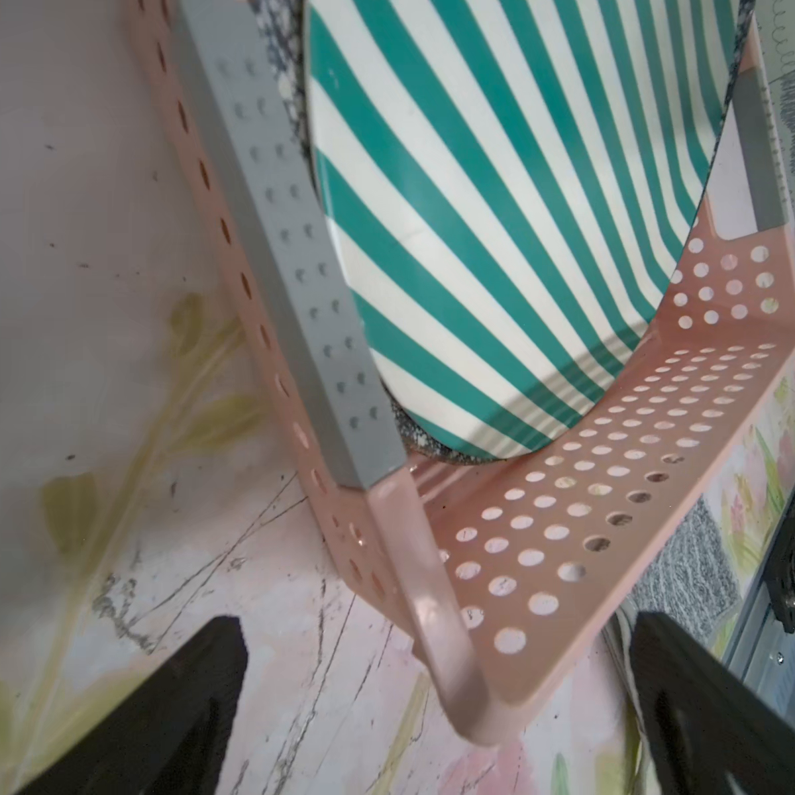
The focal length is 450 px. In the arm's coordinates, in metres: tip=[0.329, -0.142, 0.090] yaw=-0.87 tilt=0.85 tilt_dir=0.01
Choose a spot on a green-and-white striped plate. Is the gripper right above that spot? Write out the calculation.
Green-and-white striped plate: pixel (515, 128)
Going straight down, the gripper lands at: (438, 639)
Error right in the image ≈ 0.038 m
Error up in the image ≈ 0.135 m
Image right, in the arm's axes = (cos(yaw), sin(yaw)) = (cos(-0.87), sin(-0.87)) = (0.645, -0.764)
Image up, in the arm's axes = (-sin(yaw), cos(yaw)) = (0.764, 0.645)
Move = error right × image right + error up × image up = 0.038 × (0.645, -0.764) + 0.135 × (0.764, 0.645) = (0.128, 0.058) m
New position = tip + move = (0.329, -0.142) + (0.128, 0.058) = (0.457, -0.084) m
Length of the move = √(0.128² + 0.058²) = 0.141 m
Lined up (within 0.02 m)? 0.141 ≥ 0.02, so no
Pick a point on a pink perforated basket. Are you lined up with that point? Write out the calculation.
Pink perforated basket: pixel (497, 556)
Going straight down, the gripper lands at: (438, 639)
Error right in the image ≈ 0.051 m
Error up in the image ≈ 0.004 m
Image right, in the arm's axes = (cos(yaw), sin(yaw)) = (cos(-0.87), sin(-0.87)) = (0.645, -0.764)
Image up, in the arm's axes = (-sin(yaw), cos(yaw)) = (0.764, 0.645)
Move = error right × image right + error up × image up = 0.051 × (0.645, -0.764) + 0.004 × (0.764, 0.645) = (0.036, -0.036) m
New position = tip + move = (0.329, -0.142) + (0.036, -0.036) = (0.365, -0.178) m
Length of the move = √(0.036² + (-0.036)²) = 0.051 m
Lined up (within 0.02 m)? 0.051 ≥ 0.02, so no
